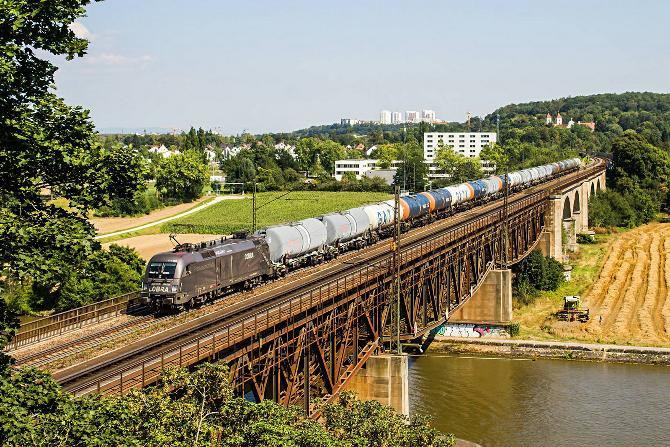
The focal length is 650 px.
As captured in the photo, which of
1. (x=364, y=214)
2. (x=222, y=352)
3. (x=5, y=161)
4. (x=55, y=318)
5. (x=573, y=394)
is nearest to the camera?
(x=5, y=161)

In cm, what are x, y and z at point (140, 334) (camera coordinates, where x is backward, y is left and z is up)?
(-2847, 852, -487)

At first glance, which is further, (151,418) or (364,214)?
(364,214)

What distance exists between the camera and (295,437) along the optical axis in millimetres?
16188

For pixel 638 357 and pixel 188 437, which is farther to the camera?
pixel 638 357

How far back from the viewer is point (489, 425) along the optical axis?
4119 centimetres

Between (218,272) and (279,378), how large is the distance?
38.0 feet

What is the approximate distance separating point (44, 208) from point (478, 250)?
46.0 meters

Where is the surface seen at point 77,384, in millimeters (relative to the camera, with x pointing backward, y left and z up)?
(-21438, 8506, -5316)

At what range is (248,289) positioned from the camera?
38.6 m

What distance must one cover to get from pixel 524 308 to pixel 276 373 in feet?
154

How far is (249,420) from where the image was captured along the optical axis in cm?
1695

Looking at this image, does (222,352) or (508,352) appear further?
(508,352)

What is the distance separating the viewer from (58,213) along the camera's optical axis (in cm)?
1647

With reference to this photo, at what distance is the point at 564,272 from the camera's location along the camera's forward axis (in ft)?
245

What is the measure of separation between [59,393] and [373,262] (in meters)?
31.5

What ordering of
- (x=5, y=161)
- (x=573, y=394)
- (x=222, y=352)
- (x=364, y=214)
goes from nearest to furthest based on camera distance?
1. (x=5, y=161)
2. (x=222, y=352)
3. (x=573, y=394)
4. (x=364, y=214)

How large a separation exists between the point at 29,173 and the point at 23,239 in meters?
2.02

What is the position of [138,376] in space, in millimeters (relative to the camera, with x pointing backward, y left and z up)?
(-20484, 6197, -4841)

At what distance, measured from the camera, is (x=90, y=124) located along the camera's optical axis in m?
17.2

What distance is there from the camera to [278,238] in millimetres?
41719

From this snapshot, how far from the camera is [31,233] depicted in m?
14.9

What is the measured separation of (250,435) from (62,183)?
7.93m
